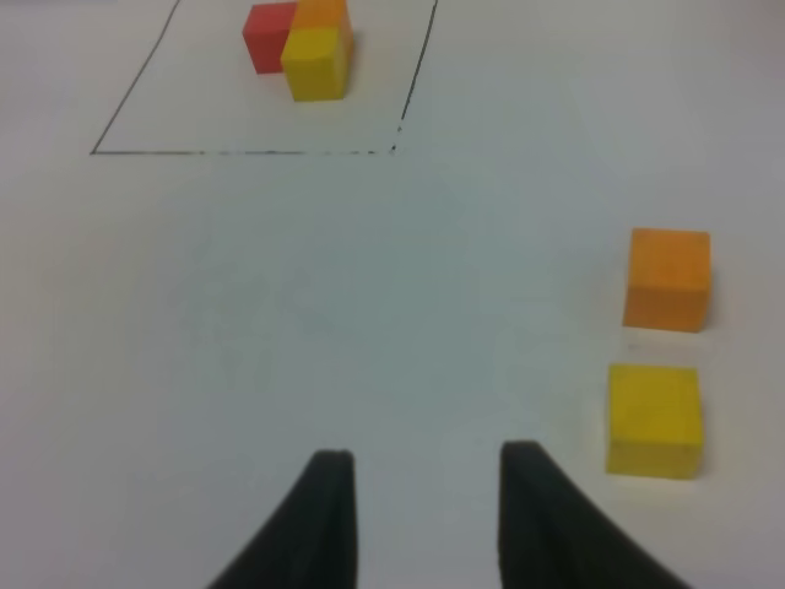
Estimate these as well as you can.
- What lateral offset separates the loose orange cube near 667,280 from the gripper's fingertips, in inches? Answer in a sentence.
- The side offset from the fingertips to the loose orange cube near 667,280 works out to 5.6 in right.
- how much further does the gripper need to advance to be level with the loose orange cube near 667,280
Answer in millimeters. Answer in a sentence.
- Looking down the gripper's axis, the fingertips are behind the loose orange cube near 667,280 by 265 mm.
